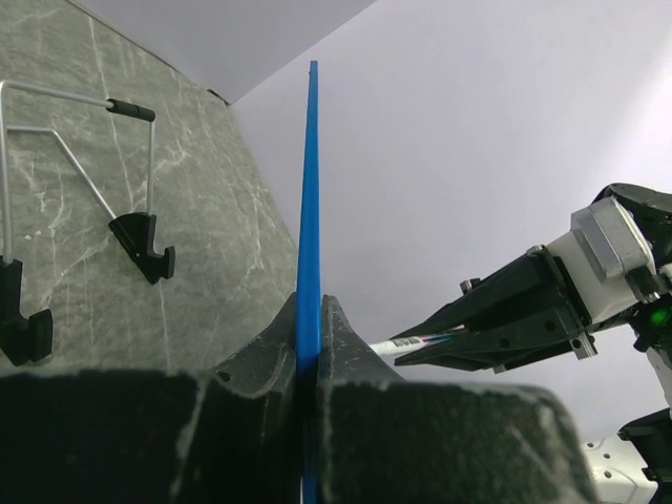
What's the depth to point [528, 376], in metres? Point [528, 376] is at a depth of 0.73 metres.
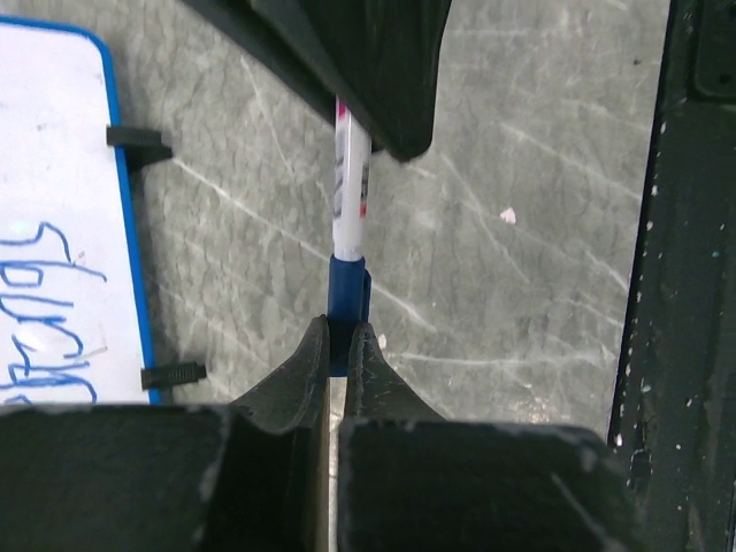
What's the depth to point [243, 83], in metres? Point [243, 83] is at a depth of 0.30 metres.
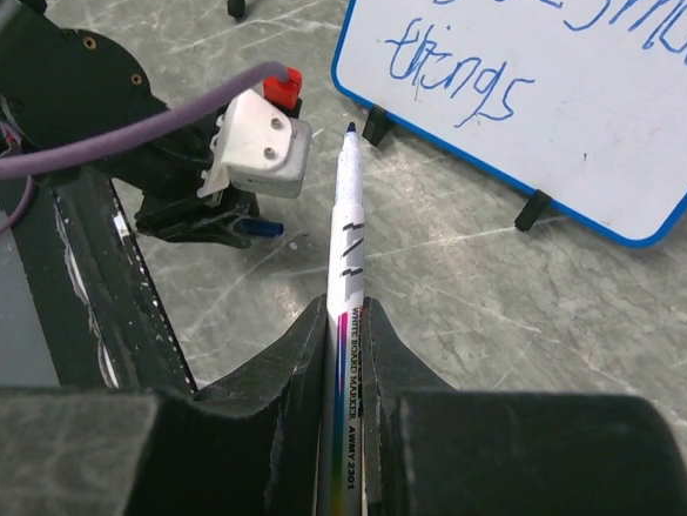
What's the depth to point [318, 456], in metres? Point [318, 456] is at a depth of 0.11 metres.
